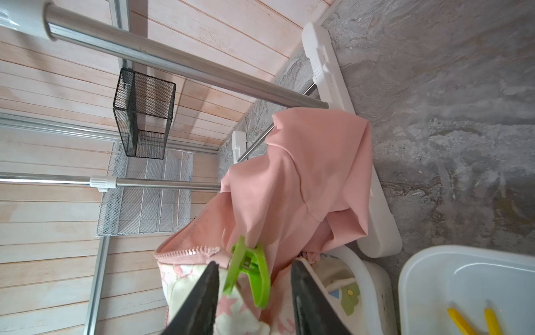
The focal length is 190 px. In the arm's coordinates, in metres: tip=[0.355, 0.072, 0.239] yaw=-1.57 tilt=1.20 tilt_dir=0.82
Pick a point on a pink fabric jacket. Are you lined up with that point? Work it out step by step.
Pink fabric jacket: pixel (287, 189)
Spot straight below the gripper: (444, 242)
Offset right in the image: about -0.028 m
Offset up in the image: about 0.044 m
Image right, in the arm's axes = (cos(yaw), sin(yaw)) = (cos(-1.57), sin(-1.57)) = (0.001, -1.000)
Image up, in the arm's axes = (-sin(yaw), cos(yaw)) = (1.000, 0.001)
Move = offset right * image right + offset up * image up = -0.028 * (0.001, -1.000) + 0.044 * (1.000, 0.001) = (0.044, 0.028) m
Goal = tip + move = (0.355, 0.072) + (0.044, 0.028) = (0.399, 0.100) m
Length of the move = sqrt(0.044^2 + 0.028^2) = 0.052 m
Lined up (within 0.02 m)? 0.052 >= 0.02, so no
